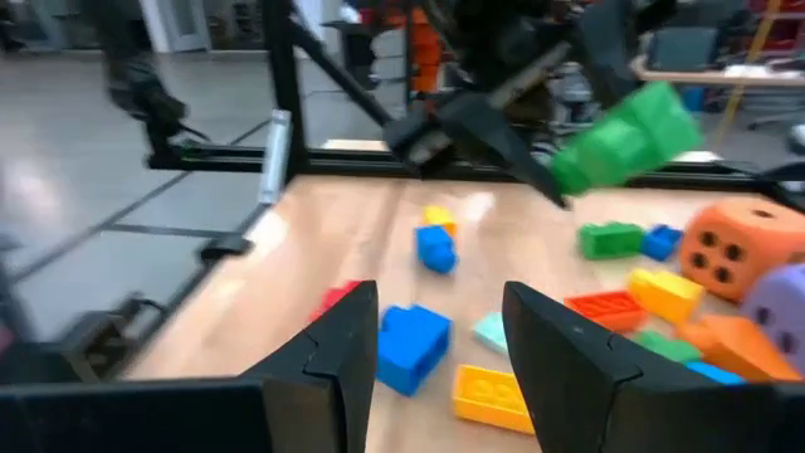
[request] Reading the objects left to right like words in a sentence, does the green block near (608, 240) come before or after the orange block near (736, 347)?
(A) before (B) after
[reply] (A) before
[request] If a scanner read this picture from top to bottom, which of the green block near (608, 240) or the orange block near (736, 347) would get scanned last?
(A) the orange block (B) the green block
[reply] (A) the orange block
[request] If the green block near (608, 240) were slid straight toward the orange block near (736, 347), would it move right or left across the image?
(A) left (B) right
[reply] (B) right
[request] Is it true that the orange block near (736, 347) is closer to the camera than the green block near (608, 240)?
(A) no (B) yes
[reply] (B) yes
[request] Suppose scene points in front of the lens get negative z values. Which object's z is the maximum of the two, the green block near (608, 240) or the orange block near (736, 347)?
(A) the orange block (B) the green block
[reply] (A) the orange block
